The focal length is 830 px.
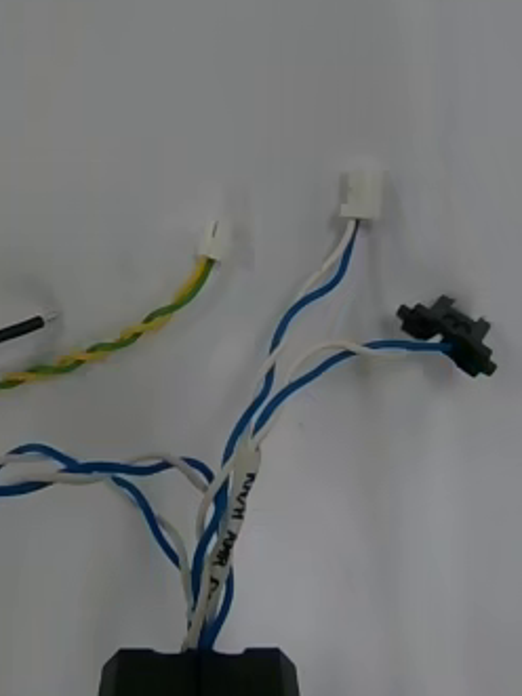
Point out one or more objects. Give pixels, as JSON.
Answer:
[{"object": "yellow twisted cable", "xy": [32, 377]}]

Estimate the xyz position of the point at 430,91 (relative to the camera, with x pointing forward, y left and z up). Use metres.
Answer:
(0.122, -0.025, 0.038)

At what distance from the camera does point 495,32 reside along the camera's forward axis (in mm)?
120

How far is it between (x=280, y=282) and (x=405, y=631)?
6.1cm

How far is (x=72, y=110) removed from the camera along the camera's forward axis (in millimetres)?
120

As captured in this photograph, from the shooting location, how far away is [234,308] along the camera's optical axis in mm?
128

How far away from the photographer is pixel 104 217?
0.124 metres

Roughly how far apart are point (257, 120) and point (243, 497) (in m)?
0.058

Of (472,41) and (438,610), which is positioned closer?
(472,41)

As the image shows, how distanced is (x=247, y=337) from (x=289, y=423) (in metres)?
0.015

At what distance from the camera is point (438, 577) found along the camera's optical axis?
139mm

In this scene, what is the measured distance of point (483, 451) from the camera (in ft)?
0.442

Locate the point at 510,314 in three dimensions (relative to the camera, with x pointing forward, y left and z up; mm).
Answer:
(130, -38, 5)

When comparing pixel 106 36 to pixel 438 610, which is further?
pixel 438 610

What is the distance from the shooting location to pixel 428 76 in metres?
0.121

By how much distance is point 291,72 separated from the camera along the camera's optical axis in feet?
0.395

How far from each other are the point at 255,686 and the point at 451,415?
0.175 ft
